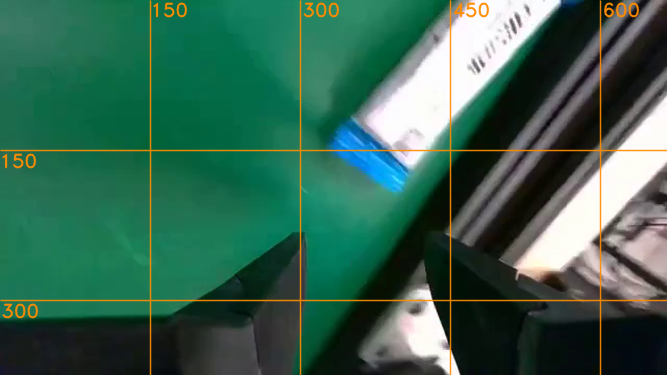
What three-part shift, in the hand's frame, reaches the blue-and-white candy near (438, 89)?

right: 2.1 centimeters, up: 4.8 centimeters, forward: 1.7 centimeters

